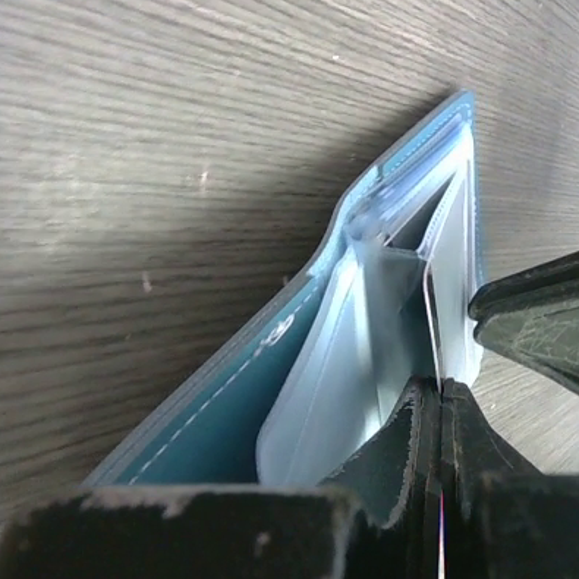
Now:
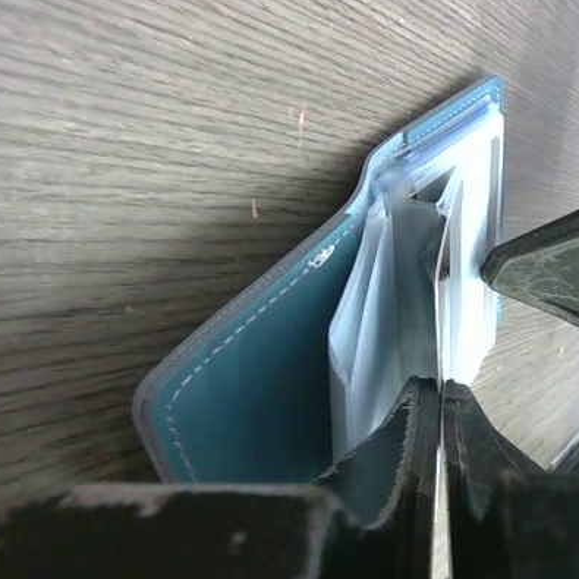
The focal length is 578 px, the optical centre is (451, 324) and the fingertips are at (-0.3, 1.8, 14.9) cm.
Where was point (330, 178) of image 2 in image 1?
[253, 236]
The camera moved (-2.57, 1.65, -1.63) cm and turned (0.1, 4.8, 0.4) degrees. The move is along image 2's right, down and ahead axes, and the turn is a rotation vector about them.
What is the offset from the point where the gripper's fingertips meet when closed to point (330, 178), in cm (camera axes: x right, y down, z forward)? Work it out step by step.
In image 1: (253, 236)
Lens distortion: small
Without the rotation = (253, 236) rotated by (-0.1, -4.8, -0.4) degrees = (197, 236)
Shift in x = 197 - 330 = -133 px
Pixels from centre = 197 - 451 = -254 px
Depth = (focal length * move right - pixels from centre * move ahead) / shift = (578 * (-2.57) - (-254) * (-1.63)) / (-133) = (-1485.46 - 414.02) / (-133) = -1899.48 / (-133) = 14.3 cm
Right of the camera = (x - centre x) * depth / focal length = (330 - 451) * 14.3 / 578 = -3.0 cm
Down from the camera = (y - centre y) * depth / focal length = (178 - 324) * 14.3 / 578 = -3.6 cm
From the fingertips = (right, down, depth) - fingertips = (-3.0, -3.6, 14.3) - (-0.3, 1.8, 14.9) = (-2.7, -5.4, -0.6) cm
Between the fingers? no
